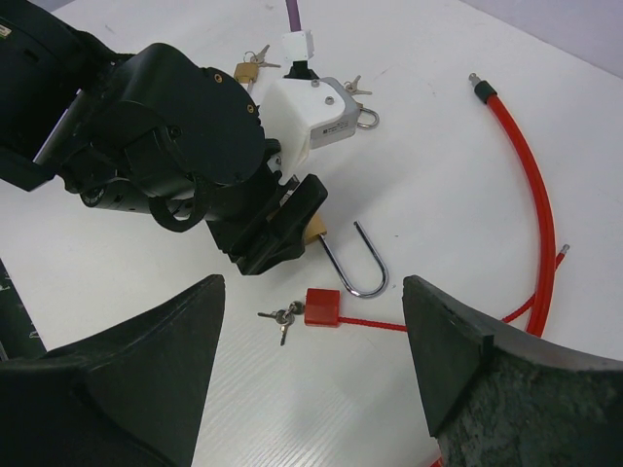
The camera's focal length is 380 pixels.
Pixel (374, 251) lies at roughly 385 mm from the camera.
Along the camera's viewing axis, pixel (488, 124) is 453 mm out.
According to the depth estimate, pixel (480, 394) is 80 mm from the camera.
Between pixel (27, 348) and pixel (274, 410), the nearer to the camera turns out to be pixel (274, 410).
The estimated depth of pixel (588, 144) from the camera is 428 mm.
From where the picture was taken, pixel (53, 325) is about 382 mm away.
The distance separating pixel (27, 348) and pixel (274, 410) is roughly 271 mm.
